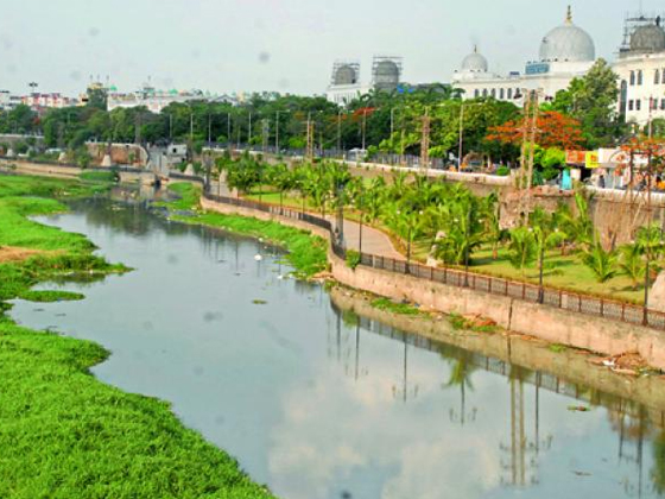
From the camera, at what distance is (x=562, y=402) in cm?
3537

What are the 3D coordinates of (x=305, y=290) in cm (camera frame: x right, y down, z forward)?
(-140, 215, 5515)

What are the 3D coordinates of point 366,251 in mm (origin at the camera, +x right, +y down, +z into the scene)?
(1899, 100, 58983)

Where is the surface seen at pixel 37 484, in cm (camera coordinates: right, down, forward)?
(-679, 539, 2413)

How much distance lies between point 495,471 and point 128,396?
449 inches

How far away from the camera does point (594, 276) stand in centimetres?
4721

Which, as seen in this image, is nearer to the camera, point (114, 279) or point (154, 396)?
point (154, 396)

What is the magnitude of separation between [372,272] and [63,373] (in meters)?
21.4

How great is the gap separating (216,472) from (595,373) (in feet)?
54.0

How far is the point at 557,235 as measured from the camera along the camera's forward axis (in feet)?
161

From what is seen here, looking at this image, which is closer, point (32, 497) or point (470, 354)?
point (32, 497)

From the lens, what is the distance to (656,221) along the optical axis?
5255cm

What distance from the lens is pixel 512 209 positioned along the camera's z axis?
63.4m

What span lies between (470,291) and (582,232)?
31.1 feet

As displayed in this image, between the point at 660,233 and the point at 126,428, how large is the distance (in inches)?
1166

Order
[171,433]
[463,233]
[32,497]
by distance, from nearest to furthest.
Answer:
[32,497] < [171,433] < [463,233]

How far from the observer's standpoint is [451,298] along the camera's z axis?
46224 millimetres

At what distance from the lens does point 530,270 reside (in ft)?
165

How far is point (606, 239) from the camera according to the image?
55944mm

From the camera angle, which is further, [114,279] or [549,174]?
[549,174]

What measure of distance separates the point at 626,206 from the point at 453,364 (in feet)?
61.7

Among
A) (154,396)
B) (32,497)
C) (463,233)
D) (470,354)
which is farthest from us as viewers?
(463,233)

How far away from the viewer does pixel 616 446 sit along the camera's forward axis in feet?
102
